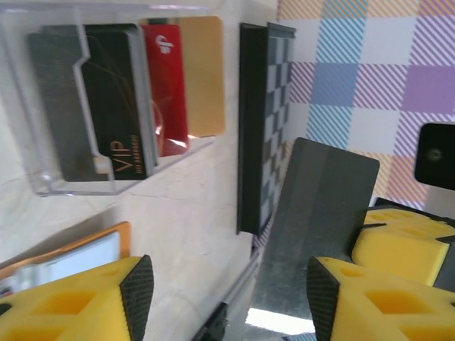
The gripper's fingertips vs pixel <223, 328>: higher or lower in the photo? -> higher
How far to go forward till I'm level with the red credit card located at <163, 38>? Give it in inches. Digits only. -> 5
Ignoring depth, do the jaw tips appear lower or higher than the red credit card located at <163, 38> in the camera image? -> lower
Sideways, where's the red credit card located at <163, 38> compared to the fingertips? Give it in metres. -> 0.04 to the left
